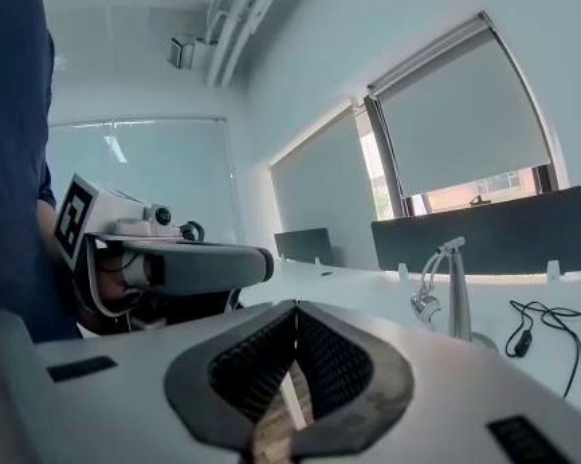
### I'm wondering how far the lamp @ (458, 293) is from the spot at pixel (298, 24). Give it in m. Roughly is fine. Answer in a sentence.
The direct distance between the spot at pixel (298, 24) and the lamp @ (458, 293) works out to 1.9 m.

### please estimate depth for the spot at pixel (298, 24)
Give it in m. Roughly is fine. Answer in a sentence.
The camera sees the spot at pixel (298, 24) at a depth of 1.1 m.

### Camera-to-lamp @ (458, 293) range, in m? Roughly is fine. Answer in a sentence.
From the viewpoint of this photo, the lamp @ (458, 293) is 0.3 m away.

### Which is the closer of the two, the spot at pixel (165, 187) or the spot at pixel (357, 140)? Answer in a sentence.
Comparing the spot at pixel (165, 187) and the spot at pixel (357, 140), the smaller distance from the camera belongs to the spot at pixel (357, 140).

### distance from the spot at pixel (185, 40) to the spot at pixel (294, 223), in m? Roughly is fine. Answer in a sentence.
The actual distance between the spot at pixel (185, 40) and the spot at pixel (294, 223) is close to 2.2 m.

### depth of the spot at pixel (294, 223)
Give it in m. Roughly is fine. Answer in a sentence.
In camera coordinates, the spot at pixel (294, 223) has a depth of 1.9 m.

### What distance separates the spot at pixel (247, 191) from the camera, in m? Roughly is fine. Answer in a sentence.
From the lens, the spot at pixel (247, 191) is about 2.1 m away.

